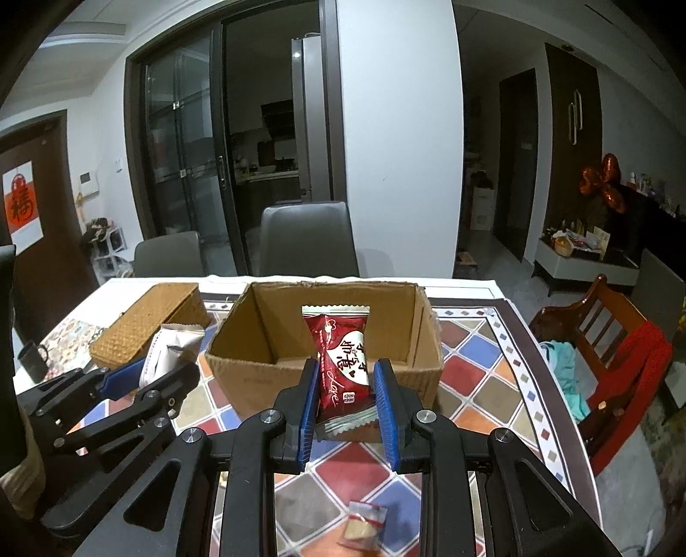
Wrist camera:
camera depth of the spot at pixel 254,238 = 3121 millimeters
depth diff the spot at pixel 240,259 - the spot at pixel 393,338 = 1301 millimeters
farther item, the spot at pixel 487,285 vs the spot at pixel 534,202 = The spot at pixel 534,202
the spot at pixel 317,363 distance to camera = 115 millimeters
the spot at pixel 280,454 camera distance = 64 millimeters
